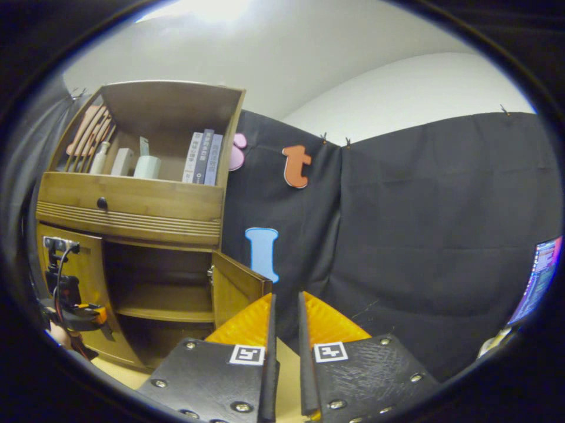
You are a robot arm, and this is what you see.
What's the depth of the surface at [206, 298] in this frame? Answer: roughly 22.2in
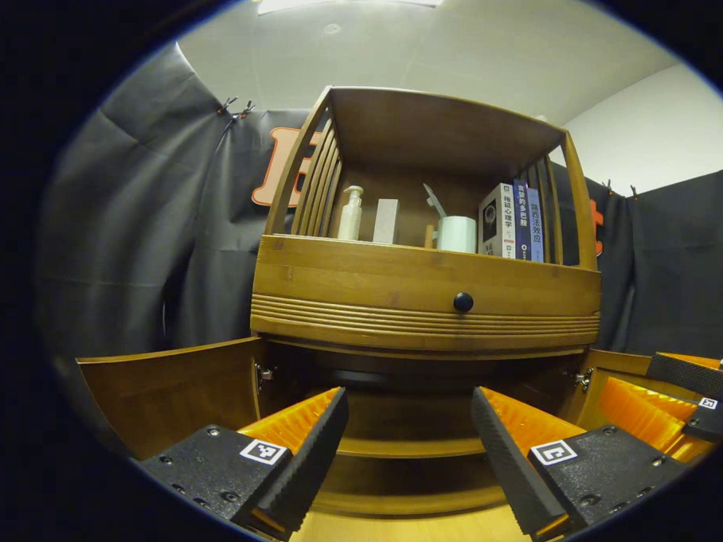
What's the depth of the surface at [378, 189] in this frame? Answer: roughly 27.3in
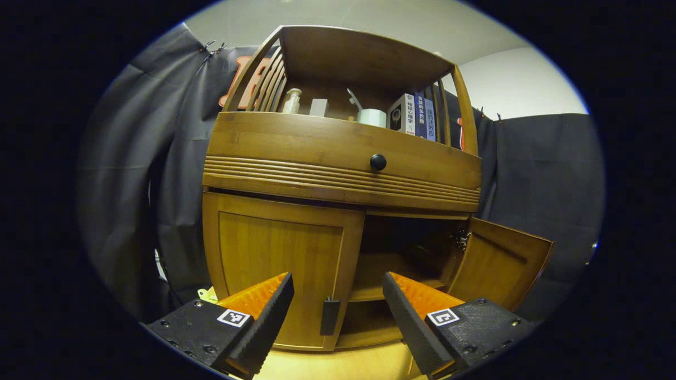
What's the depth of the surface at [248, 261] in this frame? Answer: roughly 9.7in
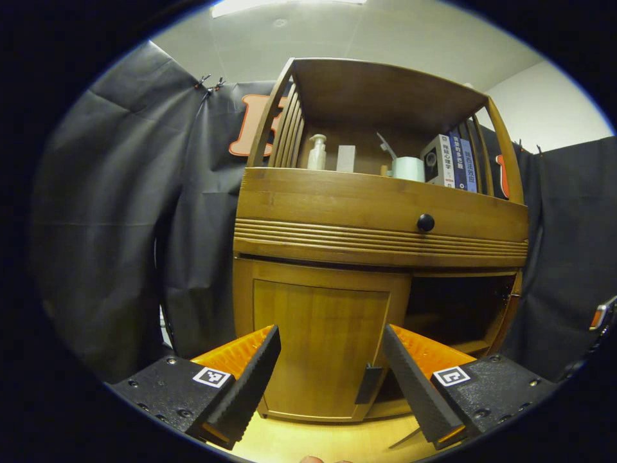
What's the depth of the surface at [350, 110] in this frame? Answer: roughly 22.0in
